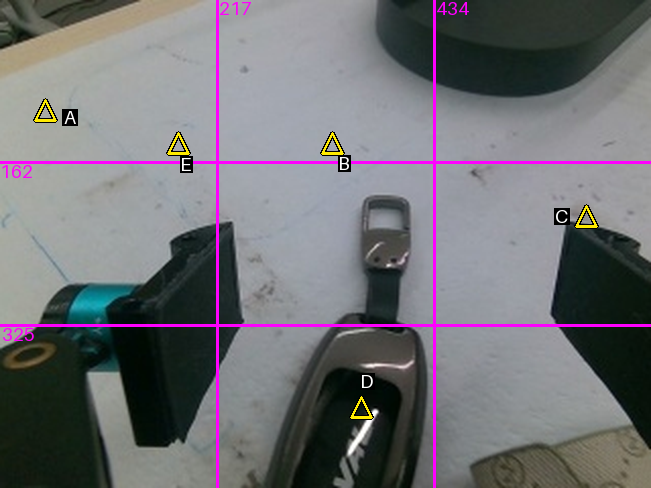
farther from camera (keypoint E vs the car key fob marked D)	Keypoint E
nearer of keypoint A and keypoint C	Keypoint C
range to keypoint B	23.1 centimetres
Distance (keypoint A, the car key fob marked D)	23.8 centimetres
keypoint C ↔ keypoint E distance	20.5 centimetres
